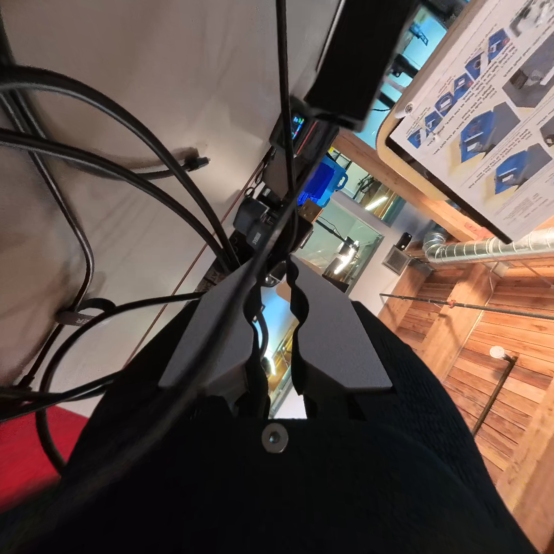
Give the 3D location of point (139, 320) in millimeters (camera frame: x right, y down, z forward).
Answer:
(-199, 63, 337)

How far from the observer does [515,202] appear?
49.9cm

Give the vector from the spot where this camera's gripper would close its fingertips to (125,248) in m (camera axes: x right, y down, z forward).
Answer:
(-0.126, -0.010, 0.041)

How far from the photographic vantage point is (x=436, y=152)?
1.438 ft

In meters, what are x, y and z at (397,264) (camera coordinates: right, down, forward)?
(2.136, -0.217, 4.112)

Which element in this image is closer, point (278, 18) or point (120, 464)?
point (120, 464)

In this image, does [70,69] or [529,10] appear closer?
[70,69]

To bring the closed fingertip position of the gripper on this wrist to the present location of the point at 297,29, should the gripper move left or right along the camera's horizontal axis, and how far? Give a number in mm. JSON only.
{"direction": "right", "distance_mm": 22}

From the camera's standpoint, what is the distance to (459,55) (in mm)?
355

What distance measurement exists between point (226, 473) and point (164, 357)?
0.040 meters

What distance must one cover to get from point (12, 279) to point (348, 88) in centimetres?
19.1

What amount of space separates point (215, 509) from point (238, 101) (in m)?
0.276

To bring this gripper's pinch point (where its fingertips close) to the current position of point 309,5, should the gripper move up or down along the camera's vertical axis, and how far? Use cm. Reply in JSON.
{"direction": "up", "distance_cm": 26.1}

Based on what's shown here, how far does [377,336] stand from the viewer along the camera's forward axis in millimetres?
79

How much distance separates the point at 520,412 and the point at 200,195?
124.25 inches

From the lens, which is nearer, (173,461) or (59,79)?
(173,461)

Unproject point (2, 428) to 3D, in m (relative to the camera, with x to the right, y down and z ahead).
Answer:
(-0.197, 0.109, 0.167)

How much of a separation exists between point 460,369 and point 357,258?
2.215m

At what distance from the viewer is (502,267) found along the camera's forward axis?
9.486 feet

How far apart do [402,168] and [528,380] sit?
9.466ft

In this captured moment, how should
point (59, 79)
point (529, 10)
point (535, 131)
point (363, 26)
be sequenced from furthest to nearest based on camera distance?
point (535, 131) > point (529, 10) > point (363, 26) > point (59, 79)

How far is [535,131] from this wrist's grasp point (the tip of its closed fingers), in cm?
59.6

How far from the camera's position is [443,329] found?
2.824 metres

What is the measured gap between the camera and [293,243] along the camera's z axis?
147mm

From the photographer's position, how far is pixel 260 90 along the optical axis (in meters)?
0.250

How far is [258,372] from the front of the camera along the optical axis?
0.079m

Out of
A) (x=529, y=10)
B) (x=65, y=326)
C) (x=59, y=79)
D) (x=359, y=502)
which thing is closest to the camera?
(x=359, y=502)
